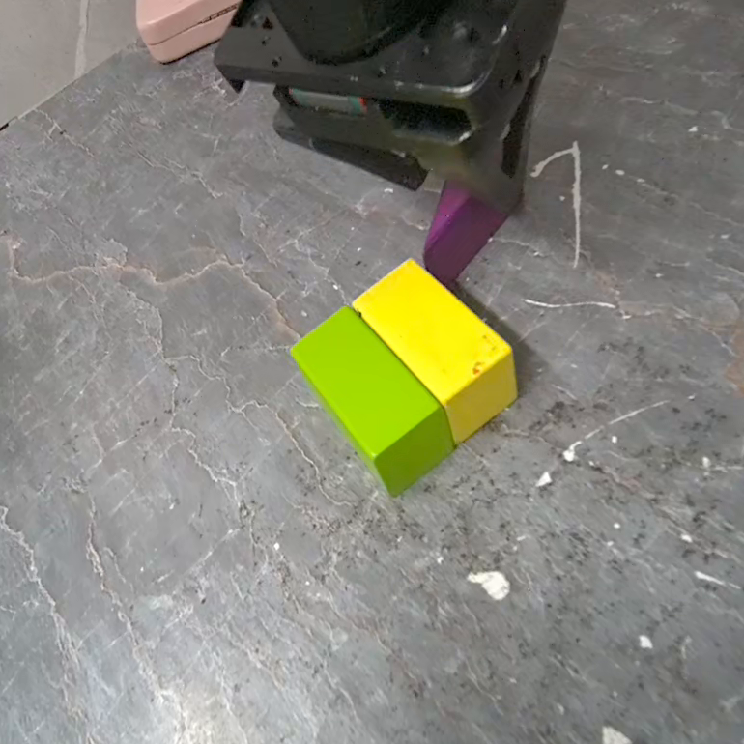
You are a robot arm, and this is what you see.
Wider than 6 cm? I mean the green brick @ column 376, row 399. (Y/N)
N
Could you estimate how far the green brick @ column 376, row 399 is from the camera?
23 cm
Grasp planning: width of the yellow brick @ column 427, row 327?
3 cm
